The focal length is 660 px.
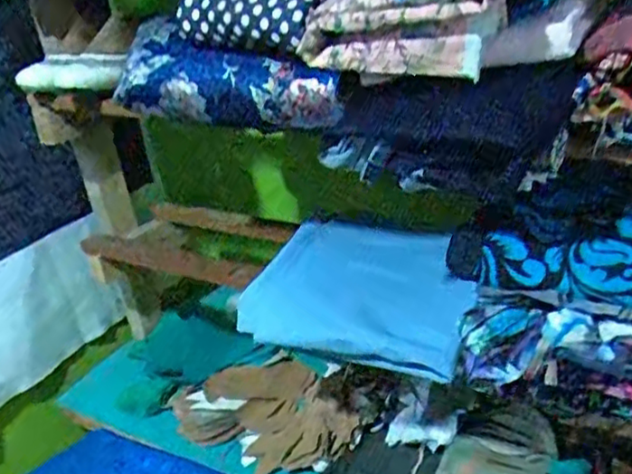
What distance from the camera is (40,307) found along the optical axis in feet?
3.660

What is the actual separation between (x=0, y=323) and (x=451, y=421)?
711mm

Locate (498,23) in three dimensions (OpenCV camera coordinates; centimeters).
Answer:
(14.6, -17.0, 52.6)

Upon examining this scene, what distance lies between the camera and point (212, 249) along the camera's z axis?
3.850 feet

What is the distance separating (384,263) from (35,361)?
645 millimetres

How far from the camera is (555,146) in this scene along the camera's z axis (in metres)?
0.564

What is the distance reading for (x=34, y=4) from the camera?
940 mm

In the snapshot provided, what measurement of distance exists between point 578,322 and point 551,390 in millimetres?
102

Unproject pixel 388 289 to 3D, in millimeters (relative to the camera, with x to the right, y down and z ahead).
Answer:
(86, 63, 778)

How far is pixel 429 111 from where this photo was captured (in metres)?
0.596

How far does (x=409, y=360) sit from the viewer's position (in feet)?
2.261

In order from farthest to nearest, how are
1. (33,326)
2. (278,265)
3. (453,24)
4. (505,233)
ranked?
1. (33,326)
2. (278,265)
3. (505,233)
4. (453,24)

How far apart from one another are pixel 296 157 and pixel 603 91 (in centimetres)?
34.8

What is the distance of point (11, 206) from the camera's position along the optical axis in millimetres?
1013

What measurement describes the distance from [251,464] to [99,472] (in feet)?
0.844

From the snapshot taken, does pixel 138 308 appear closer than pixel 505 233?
No

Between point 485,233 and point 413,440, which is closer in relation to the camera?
point 485,233

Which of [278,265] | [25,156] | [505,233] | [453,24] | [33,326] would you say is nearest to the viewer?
[453,24]

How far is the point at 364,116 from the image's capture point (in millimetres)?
640

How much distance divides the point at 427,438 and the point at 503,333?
0.338 meters

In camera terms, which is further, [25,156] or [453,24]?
[25,156]

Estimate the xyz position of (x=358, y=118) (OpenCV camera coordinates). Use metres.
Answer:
(0.042, -0.116, 0.646)

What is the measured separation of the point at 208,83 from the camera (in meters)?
0.711
